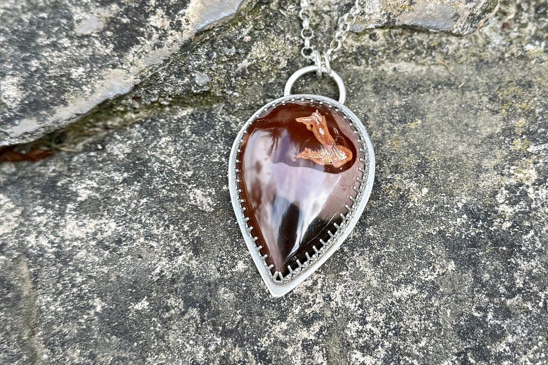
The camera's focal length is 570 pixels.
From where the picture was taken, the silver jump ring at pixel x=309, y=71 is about 12 centimeters away.
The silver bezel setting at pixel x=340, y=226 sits 11 centimeters from the camera.
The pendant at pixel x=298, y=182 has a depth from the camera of 11 centimeters.
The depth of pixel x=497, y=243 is 11 centimeters.
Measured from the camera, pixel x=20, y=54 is 11 centimeters away.
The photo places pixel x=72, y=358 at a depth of 11 centimeters.
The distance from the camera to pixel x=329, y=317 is 11 centimeters.
